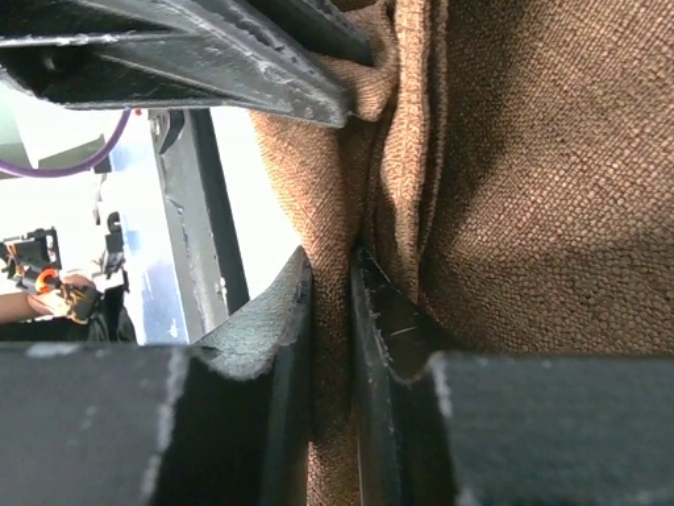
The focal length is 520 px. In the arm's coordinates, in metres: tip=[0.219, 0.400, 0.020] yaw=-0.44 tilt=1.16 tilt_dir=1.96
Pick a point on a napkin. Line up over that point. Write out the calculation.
Napkin: pixel (570, 137)
Spot straight below the gripper: (363, 246)
Offset right in the image ≈ 0.061 m
Offset up in the image ≈ 0.037 m
Image right, in the arm's axes = (cos(yaw), sin(yaw)) = (cos(-0.44), sin(-0.44)) = (0.905, -0.426)
Image up, in the arm's axes = (-sin(yaw), cos(yaw)) = (0.426, 0.905)
Move = offset right × image right + offset up × image up = 0.061 × (0.905, -0.426) + 0.037 × (0.426, 0.905) = (0.071, 0.007) m
New position = tip + move = (0.219, 0.400) + (0.071, 0.007) = (0.290, 0.407) m
Length of the move = √(0.071² + 0.007²) = 0.071 m
Already lined up (within 0.02 m)? 0.071 ≥ 0.02, so no
